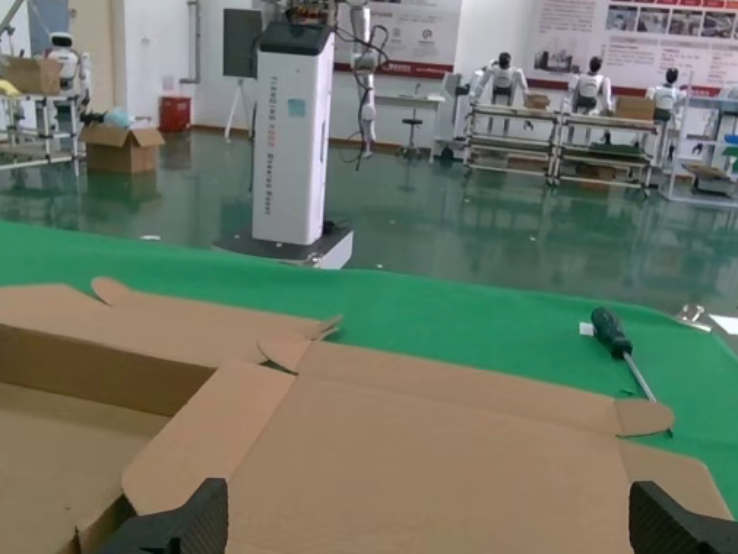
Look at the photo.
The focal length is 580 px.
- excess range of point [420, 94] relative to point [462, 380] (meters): 5.883
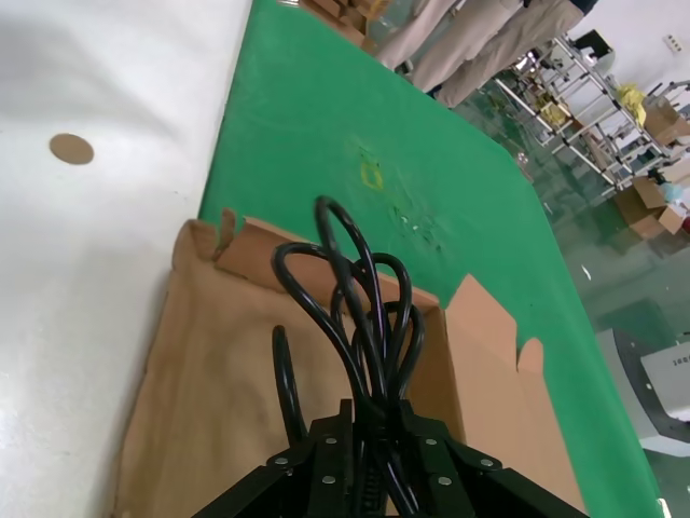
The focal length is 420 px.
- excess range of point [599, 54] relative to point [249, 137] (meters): 3.296
